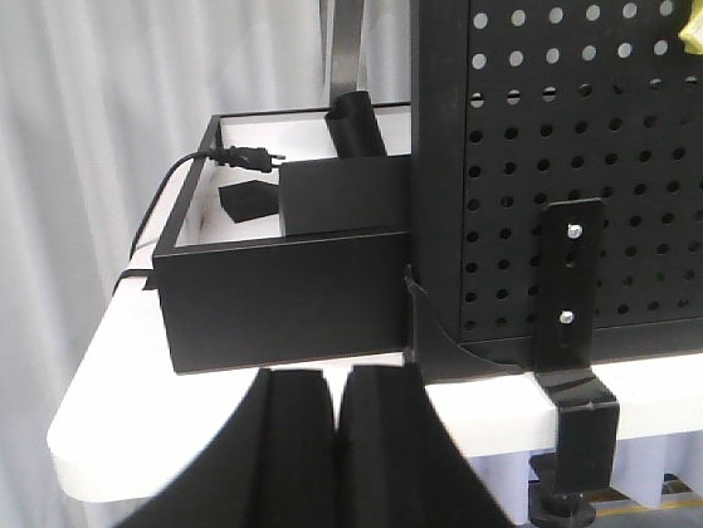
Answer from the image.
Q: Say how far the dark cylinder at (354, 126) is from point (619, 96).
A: 40.8 cm
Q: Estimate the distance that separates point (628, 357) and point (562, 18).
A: 17.9 cm
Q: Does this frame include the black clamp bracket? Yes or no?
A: Yes
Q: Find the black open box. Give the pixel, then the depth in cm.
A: (282, 272), 32.8 cm
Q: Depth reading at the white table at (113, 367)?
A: 35.5 cm
